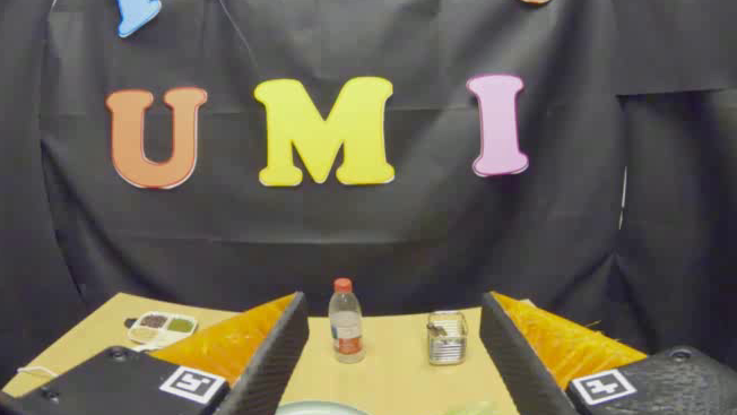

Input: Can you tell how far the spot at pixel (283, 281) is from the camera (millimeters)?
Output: Somewhere near 995mm.
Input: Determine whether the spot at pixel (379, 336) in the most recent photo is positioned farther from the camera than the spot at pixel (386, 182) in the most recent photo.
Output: no
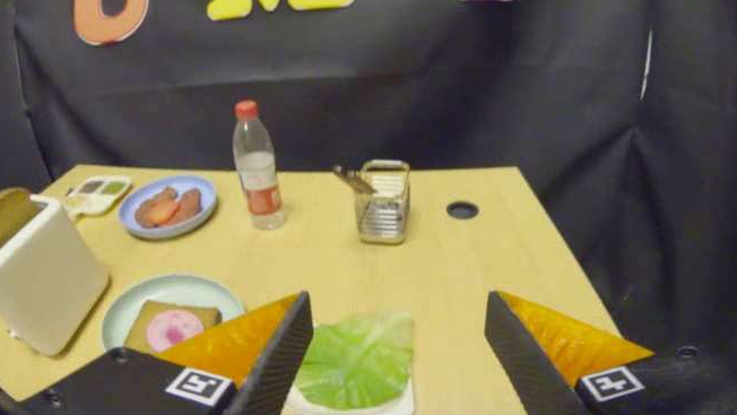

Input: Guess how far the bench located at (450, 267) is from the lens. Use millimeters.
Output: Close to 501mm.
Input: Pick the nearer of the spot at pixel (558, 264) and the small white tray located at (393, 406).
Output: It's the small white tray located at (393, 406).
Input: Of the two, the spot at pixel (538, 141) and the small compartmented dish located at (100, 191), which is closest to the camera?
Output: The small compartmented dish located at (100, 191) sits closer.
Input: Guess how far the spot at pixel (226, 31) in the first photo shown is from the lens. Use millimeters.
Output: The camera is 810mm from the spot at pixel (226, 31) in the first photo shown.
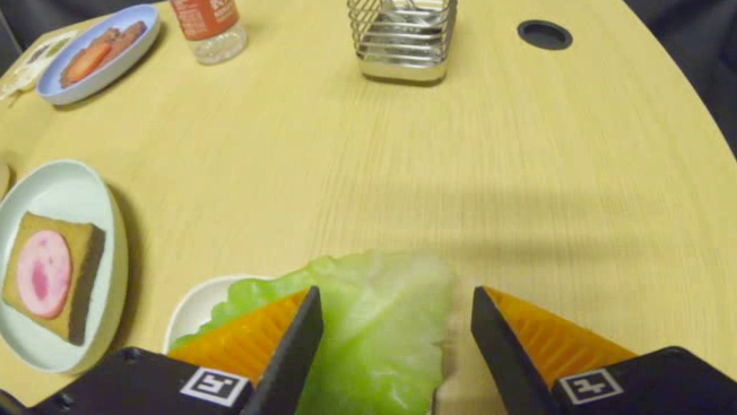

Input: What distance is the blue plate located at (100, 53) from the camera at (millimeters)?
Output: The blue plate located at (100, 53) sits about 333mm away.
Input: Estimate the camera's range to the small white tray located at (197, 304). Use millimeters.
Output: Looks like 191mm.
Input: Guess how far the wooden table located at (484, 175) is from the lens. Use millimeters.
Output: Depth: 226mm.
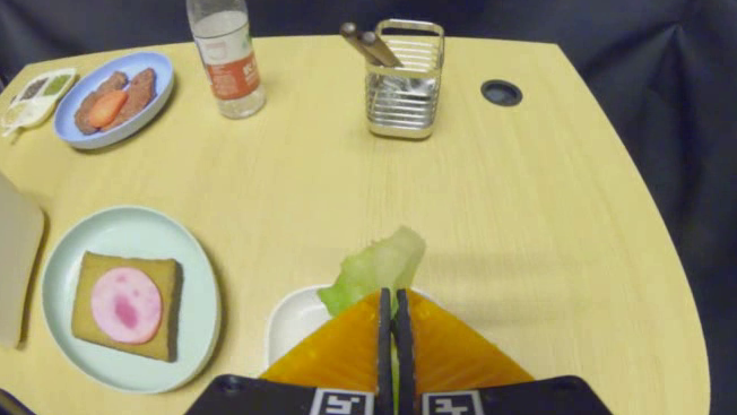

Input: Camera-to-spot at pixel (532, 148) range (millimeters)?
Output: 381mm or so.
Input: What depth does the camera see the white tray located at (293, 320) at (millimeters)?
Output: That's 277mm.
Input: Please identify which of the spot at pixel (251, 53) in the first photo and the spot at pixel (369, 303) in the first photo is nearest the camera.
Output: The spot at pixel (251, 53) in the first photo is closer.
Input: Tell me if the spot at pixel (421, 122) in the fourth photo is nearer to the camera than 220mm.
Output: no
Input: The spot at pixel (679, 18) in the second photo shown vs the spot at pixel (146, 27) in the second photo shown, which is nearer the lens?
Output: The spot at pixel (679, 18) in the second photo shown is closest.
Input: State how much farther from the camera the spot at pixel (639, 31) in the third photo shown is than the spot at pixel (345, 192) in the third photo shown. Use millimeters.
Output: 44mm.
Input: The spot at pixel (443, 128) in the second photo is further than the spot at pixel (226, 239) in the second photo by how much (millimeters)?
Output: Roughly 238mm.
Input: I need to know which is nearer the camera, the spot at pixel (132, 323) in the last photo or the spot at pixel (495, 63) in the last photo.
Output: The spot at pixel (132, 323) in the last photo.
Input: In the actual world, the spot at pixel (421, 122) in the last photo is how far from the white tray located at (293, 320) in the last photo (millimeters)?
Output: My estimate is 259mm.
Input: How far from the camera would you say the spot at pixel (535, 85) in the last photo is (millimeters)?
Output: Depth: 441mm.
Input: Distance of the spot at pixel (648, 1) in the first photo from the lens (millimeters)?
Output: It's 613mm away.
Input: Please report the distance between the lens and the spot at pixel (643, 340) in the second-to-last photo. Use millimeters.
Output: Estimated at 149mm.
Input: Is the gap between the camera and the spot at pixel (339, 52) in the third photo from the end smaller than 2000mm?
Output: yes
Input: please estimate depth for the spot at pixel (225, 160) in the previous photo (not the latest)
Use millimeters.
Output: 259mm or so.
